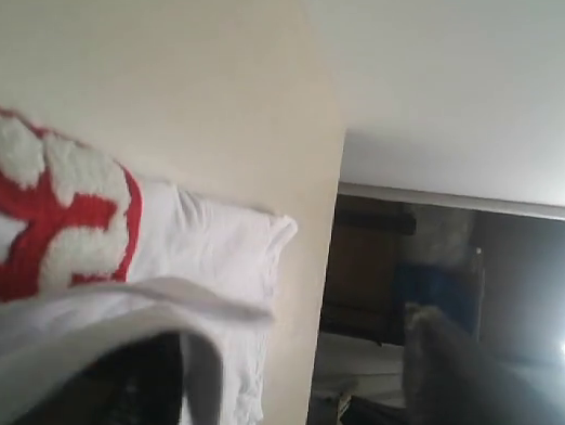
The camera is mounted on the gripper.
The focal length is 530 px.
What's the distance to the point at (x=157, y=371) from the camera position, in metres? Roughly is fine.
It's 0.10 m away.
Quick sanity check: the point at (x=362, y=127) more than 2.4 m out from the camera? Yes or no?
No
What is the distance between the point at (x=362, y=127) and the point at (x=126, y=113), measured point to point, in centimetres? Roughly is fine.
The distance is about 78 cm.
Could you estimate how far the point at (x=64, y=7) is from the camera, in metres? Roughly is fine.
Depth: 0.23 m.
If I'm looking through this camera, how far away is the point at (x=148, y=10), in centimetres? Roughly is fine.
Roughly 30 cm.
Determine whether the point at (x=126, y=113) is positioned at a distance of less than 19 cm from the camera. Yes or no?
No
